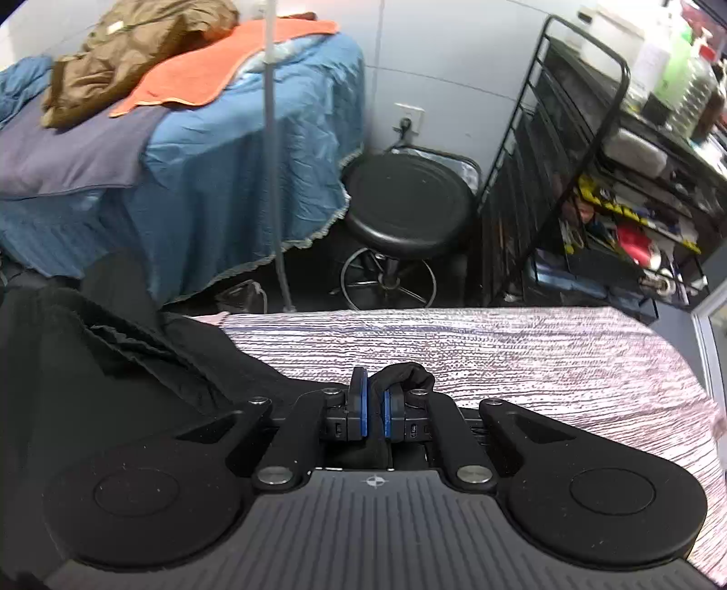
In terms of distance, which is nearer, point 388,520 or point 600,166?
point 388,520

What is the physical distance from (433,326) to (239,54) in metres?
0.573

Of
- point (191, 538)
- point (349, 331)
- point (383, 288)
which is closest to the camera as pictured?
point (191, 538)

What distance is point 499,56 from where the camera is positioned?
75.9cm

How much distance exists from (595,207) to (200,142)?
25.45 inches

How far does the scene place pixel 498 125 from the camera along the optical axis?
94.1cm

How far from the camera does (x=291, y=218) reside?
0.644 metres

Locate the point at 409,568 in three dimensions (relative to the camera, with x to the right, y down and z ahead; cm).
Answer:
(0.5, 3.7, 3.6)

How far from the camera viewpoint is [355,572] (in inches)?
1.41

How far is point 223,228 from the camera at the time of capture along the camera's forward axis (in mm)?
611

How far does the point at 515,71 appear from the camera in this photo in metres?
0.780

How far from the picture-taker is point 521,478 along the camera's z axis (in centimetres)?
5.3

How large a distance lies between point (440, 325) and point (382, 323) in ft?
0.126

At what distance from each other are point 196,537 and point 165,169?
22.62 inches

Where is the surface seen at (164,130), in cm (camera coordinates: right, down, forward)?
(-32.5, -26.4, 41.8)

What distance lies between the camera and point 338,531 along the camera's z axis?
0.044m

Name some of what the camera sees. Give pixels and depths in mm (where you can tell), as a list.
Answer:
- pink-and-grey striped cover [499, 348]
- wire shelf rack [614, 204]
- brown jacket [136, 55]: 502 mm
- black stool [403, 204]: 753 mm

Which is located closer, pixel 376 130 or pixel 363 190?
pixel 363 190
